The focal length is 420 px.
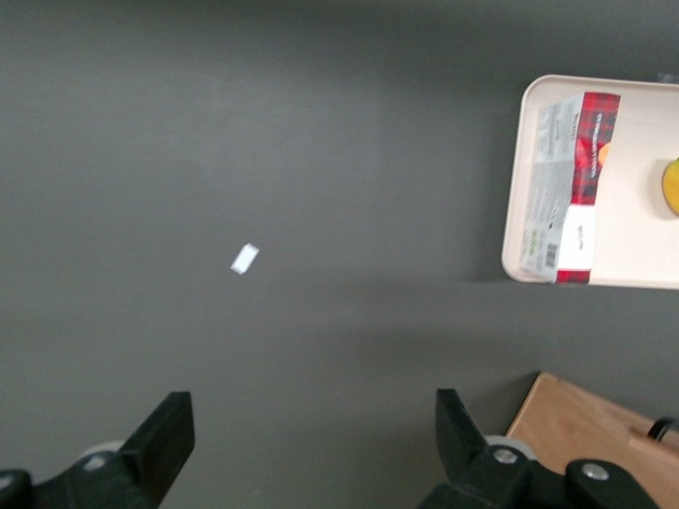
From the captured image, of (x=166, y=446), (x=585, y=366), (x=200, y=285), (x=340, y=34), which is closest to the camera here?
(x=166, y=446)

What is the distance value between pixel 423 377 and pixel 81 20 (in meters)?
0.628

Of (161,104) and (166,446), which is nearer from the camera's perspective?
(166,446)

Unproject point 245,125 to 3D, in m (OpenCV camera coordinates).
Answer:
(-0.117, -0.162, 0.525)

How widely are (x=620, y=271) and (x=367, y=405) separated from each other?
39.9 cm

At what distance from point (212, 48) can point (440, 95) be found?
0.287 metres

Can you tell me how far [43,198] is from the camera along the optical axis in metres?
0.531

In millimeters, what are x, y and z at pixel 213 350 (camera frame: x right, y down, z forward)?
(-173, 132, 573)

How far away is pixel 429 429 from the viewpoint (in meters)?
0.605

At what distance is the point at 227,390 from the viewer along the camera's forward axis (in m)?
0.583

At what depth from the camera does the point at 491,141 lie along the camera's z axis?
53.9 cm

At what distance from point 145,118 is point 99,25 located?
11.6 centimetres

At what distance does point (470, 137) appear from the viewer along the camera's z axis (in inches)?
21.17

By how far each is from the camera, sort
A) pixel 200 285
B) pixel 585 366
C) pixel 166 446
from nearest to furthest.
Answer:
pixel 166 446 → pixel 200 285 → pixel 585 366

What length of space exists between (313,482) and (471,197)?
47.0 cm

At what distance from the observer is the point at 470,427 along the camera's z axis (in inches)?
4.60

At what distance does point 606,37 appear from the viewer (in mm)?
523

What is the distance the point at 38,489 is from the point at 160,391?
1.730 ft

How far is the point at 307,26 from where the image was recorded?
1.670ft

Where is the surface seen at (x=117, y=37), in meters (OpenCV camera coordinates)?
(-0.266, -0.261, 0.503)

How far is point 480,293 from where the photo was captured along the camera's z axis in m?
0.573

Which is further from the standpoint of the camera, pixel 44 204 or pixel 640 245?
pixel 640 245
